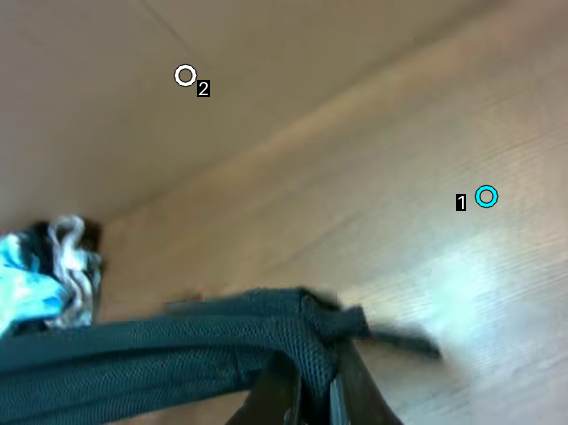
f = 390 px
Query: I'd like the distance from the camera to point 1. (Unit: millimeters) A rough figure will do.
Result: ~527 mm
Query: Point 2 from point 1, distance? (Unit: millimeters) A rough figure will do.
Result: ~496 mm
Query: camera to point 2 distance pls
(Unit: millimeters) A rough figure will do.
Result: ~622 mm
